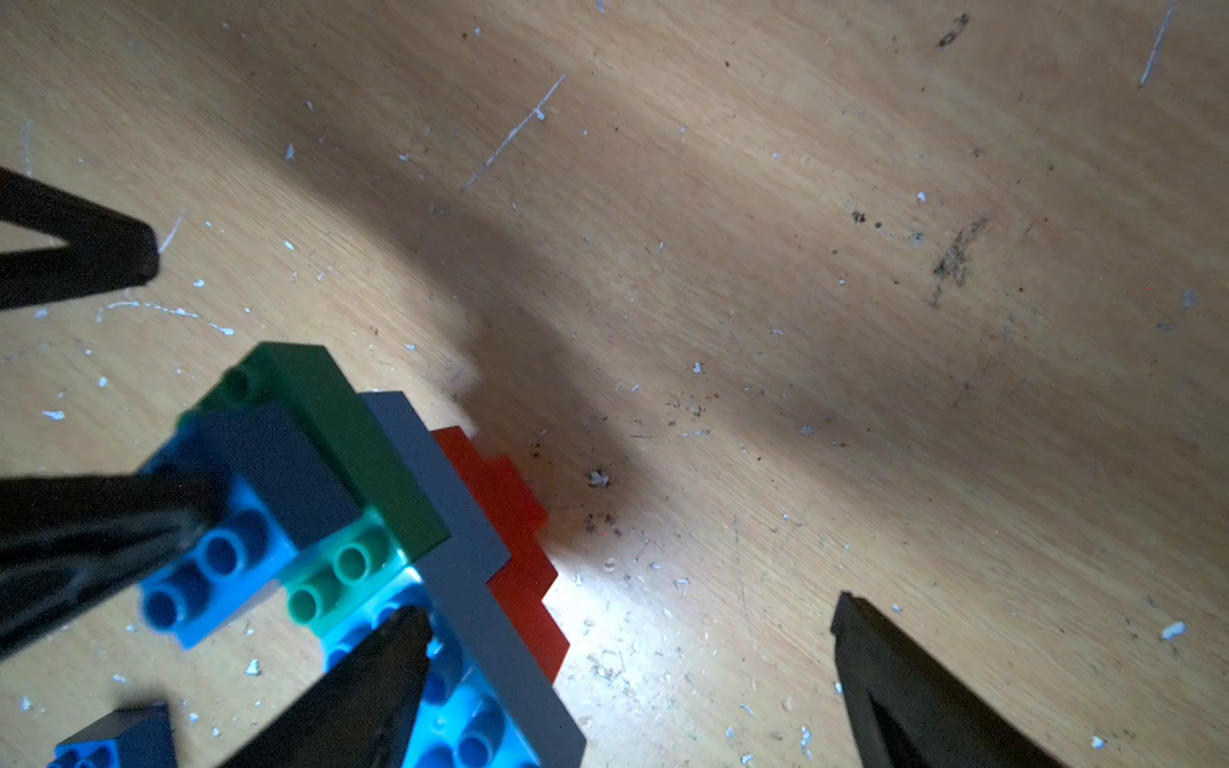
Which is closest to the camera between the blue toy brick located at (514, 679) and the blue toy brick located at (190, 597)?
The blue toy brick located at (190, 597)
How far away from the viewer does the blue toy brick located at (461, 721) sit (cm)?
About 9.8 cm
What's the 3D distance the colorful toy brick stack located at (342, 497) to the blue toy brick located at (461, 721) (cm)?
About 5.5 cm
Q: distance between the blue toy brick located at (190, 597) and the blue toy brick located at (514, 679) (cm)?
About 6.7 cm
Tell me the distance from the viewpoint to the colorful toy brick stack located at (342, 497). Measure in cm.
About 9.5 cm
